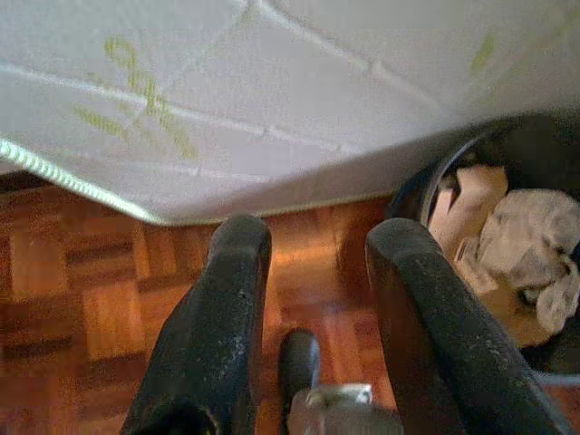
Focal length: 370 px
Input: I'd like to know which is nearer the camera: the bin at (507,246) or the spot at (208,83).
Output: the spot at (208,83)
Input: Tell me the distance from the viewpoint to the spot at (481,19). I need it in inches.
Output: ~8.0 in
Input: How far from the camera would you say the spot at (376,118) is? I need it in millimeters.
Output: ~313 mm
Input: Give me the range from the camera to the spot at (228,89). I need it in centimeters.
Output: ~22.8 cm
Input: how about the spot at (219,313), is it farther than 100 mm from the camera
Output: no
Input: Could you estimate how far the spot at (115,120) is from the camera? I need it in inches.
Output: ~9.6 in
